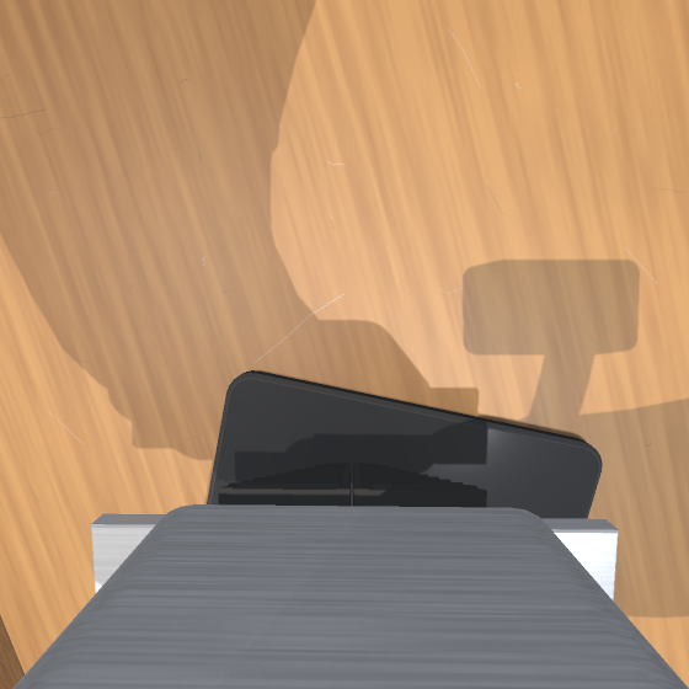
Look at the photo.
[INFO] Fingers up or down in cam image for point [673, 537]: down
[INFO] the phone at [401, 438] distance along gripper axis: 0.5 inches
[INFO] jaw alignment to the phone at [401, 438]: right: 0.7 inches and up: 0.5 inches
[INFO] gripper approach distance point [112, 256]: 0.8 inches
